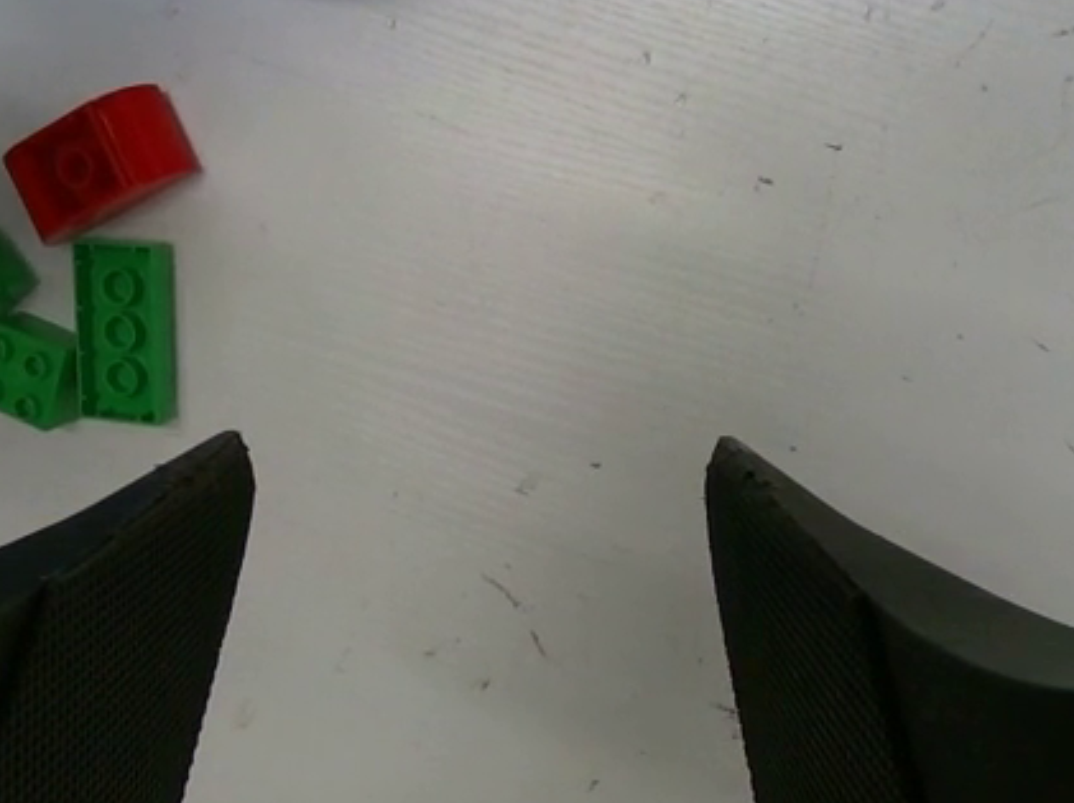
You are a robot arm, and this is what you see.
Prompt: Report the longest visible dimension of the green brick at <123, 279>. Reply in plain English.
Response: At full length, the green brick at <123, 279> measures close to 6.3 centimeters.

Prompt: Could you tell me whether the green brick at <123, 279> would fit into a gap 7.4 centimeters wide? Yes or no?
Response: Yes.

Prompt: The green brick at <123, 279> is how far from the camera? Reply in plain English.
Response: The camera sees the green brick at <123, 279> at a depth of 34.8 centimeters.

